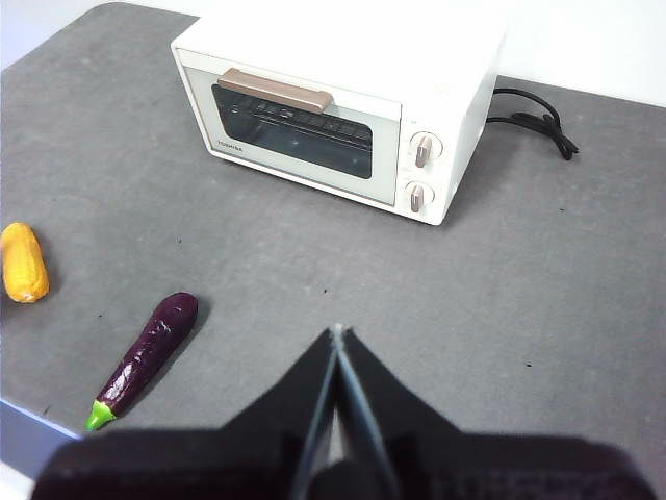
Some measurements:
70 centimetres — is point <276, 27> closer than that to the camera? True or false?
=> true
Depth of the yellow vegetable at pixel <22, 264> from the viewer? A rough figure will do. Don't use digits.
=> fifty-eight centimetres
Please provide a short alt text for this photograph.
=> A white toaster oven, an eggplant and a yellow ear of corn rest on a dark grey surface in front of a robotic gripper.
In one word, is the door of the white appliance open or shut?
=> Shut
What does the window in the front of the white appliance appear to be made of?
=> The window appears to be made of glass.
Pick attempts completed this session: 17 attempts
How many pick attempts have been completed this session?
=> 17 attempts have been completed this session.
